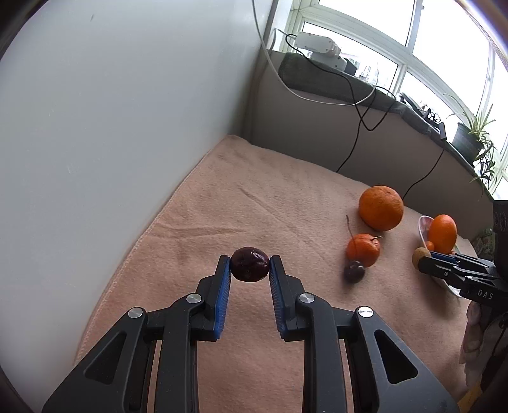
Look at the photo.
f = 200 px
the pink blanket near <270, 201> z distance from camera: 9 inches
the dark red wrinkled fruit near <249, 264> camera depth: 4 inches
the dark red wrinkled fruit near <249, 264> breadth: 1 inch
direct distance the dark red wrinkled fruit near <249, 264>–the pink blanket near <270, 201>: 5 inches
